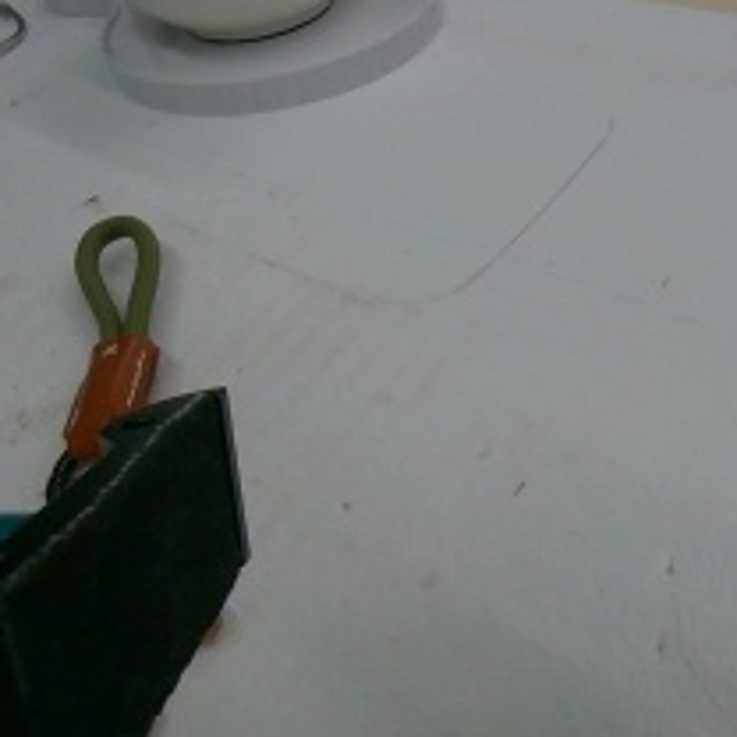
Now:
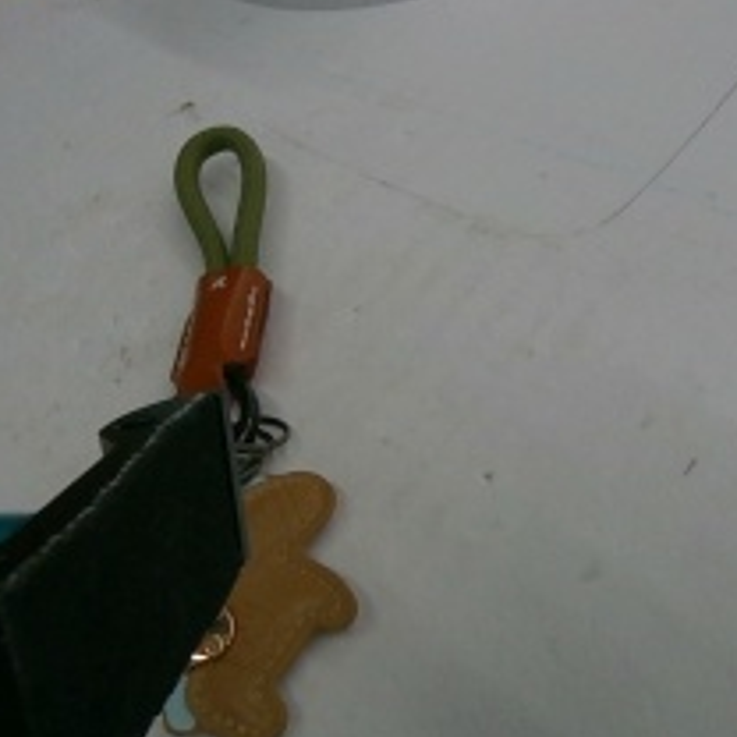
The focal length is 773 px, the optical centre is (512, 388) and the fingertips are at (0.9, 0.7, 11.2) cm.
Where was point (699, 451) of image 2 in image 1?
[528, 475]
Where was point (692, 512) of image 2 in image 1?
[519, 525]
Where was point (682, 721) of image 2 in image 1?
[500, 698]
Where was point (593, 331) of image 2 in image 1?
[444, 380]
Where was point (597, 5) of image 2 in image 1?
[462, 108]
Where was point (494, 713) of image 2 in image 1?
[339, 705]
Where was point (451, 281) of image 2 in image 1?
[322, 343]
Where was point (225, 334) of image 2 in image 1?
[114, 394]
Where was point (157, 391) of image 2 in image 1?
[50, 448]
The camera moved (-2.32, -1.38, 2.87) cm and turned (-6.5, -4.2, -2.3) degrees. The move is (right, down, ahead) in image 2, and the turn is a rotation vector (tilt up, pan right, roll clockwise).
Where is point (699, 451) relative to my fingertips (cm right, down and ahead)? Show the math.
In image 1: (528, 475)
Lens distortion: small
Corrected for the turn = (528, 475) rotated by (6.5, 4.2, 2.3) degrees = (583, 389)
Parallax in x = 583 - 699 = -116 px
Pixels from centre = 583 - 512 = 71 px
Depth = (focal length * move right - pixels from centre * move ahead) / parallax = (773 * (-2.32) - 71 * 2.87) / (-116) = (-1793.36 - 203.77) / (-116) = -1997.13 / (-116) = 17.2 cm
Right of the camera = (x - centre x) * depth / focal length = (699 - 512) * 17.2 / 773 = 4.2 cm
Down from the camera = (y - centre y) * depth / focal length = (451 - 388) * 17.2 / 773 = 1.4 cm
From the fingertips = (right, down, depth) - fingertips = (4.2, 1.4, 17.2) - (0.9, 0.7, 11.2) = (3.3, 0.7, 6.0) cm
Would the fingertips close on that exact spot? no
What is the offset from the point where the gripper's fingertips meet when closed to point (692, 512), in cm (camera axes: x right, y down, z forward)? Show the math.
In image 1: (519, 525)
Lens distortion: small
Corrected for the turn = (519, 525) rotated by (6.5, 4.2, 2.3) degrees = (572, 438)
Parallax in x = 572 - 692 = -120 px
Pixels from centre = 572 - 512 = 60 px
Depth = (focal length * move right - pixels from centre * move ahead) / parallax = (773 * (-2.32) - 60 * 2.87) / (-120) = (-1793.36 - 172.2) / (-120) = -1965.56 / (-120) = 16.4 cm
Right of the camera = (x - centre x) * depth / focal length = (692 - 512) * 16.4 / 773 = 3.8 cm
Down from the camera = (y - centre y) * depth / focal length = (512 - 388) * 16.4 / 773 = 2.6 cm
From the fingertips = (right, down, depth) - fingertips = (3.8, 2.6, 16.4) - (0.9, 0.7, 11.2) = (2.9, 1.9, 5.2) cm
Would the fingertips close on that exact spot? no
